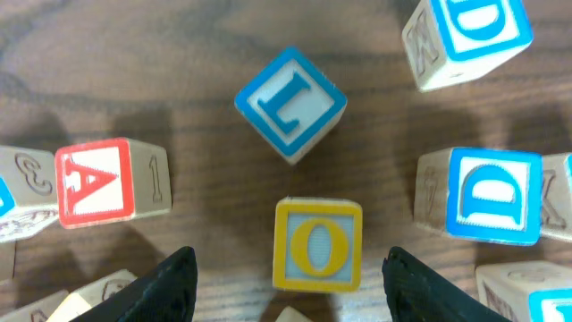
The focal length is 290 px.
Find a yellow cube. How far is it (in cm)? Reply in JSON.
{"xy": [318, 223], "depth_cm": 9.8}
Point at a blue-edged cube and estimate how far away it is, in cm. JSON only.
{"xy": [290, 102], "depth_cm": 10.3}
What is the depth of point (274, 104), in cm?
10.3
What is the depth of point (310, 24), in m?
0.14
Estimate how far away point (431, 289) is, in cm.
6.4
